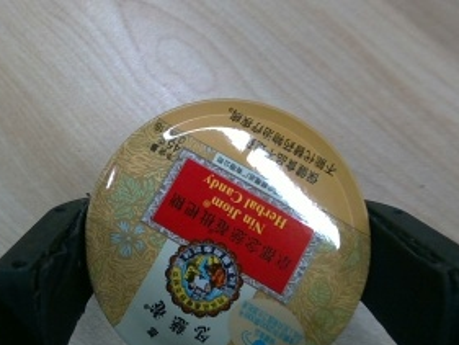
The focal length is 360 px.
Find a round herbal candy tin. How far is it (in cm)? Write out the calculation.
Position in the image: (227, 234)
Opposite edges: (87, 242), (368, 242)
Span in the image = 368 - 87 = 281 px
Real span ~ 6.1 cm
Distance = focal length * real span / span in the image = 360 * 6.1 / 281 = 7.8 cm
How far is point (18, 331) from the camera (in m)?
0.06
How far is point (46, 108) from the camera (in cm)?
11.9
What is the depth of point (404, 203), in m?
0.11
